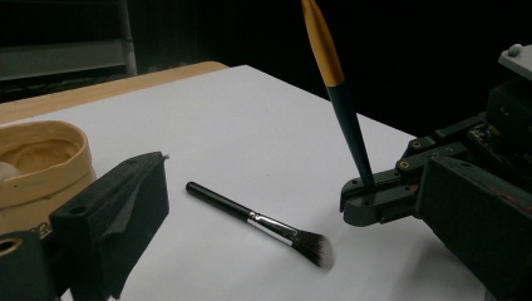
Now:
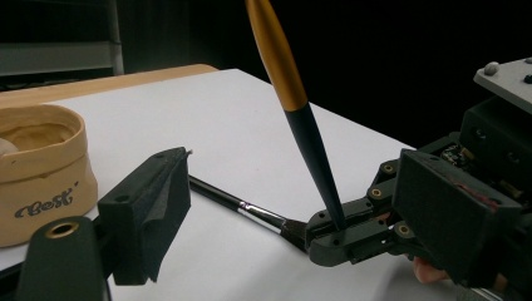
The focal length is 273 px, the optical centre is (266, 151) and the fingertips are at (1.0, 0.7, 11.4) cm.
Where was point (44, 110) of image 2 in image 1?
[48, 127]
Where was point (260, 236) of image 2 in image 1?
[271, 248]
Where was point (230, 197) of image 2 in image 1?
[239, 207]
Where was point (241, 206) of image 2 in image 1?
[251, 216]
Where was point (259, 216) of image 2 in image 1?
[269, 227]
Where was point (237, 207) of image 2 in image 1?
[247, 218]
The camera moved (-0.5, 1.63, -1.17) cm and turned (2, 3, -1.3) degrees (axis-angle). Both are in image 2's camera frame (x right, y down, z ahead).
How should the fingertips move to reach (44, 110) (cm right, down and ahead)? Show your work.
Same point in image 1: (48, 127)
Lens distortion: small
With the camera's turn undone = (48, 127) rotated by (-2, -3, 1.3) degrees = (25, 130)
Disparity in y = 130 - 110 = 20 px
Pixels from centre = 130 - 151 = -21 px
Depth = (focal length * move down - pixels from centre * move ahead) / disparity = (273 * 1.63 - (-21) * (-1.17)) / 20 = (444.99 - 24.57) / 20 = 420.42 / 20 = 21.0 cm
Right of the camera ≈ -17.3 cm
Down from the camera ≈ -3.1 cm
From the fingertips = (right, down, depth) - fingertips = (-17.3, -3.1, 21.0) - (1.0, 0.7, 11.4) = (-18.3, -3.8, 9.6) cm
If I closed now, would that point be between the fingertips? no
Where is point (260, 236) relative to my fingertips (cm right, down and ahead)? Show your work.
Same point in image 1: (271, 248)
Lens distortion: small
With the camera's turn undone = (271, 248) rotated by (-2, -3, 1.3) degrees = (254, 259)
Disparity in y = 259 - 236 = 23 px
Pixels from centre = 259 - 151 = 108 px
Depth = (focal length * move down - pixels from centre * move ahead) / disparity = (273 * 1.63 - 108 * (-1.17)) / 23 = (444.99 - (-126.36)) / 23 = 571.35 / 23 = 24.8 cm
Right of the camera = (x - centre x) * depth / focal length = (260 - 266) * 24.8 / 273 = -0.5 cm
Down from the camera = (y - centre y) * depth / focal length = (236 - 151) * 24.8 / 273 = 7.7 cm
From the fingertips = (right, down, depth) - fingertips = (-0.5, 7.7, 24.8) - (1.0, 0.7, 11.4) = (-1.5, 7.0, 13.4) cm
If I closed now, would that point be between the fingertips? no
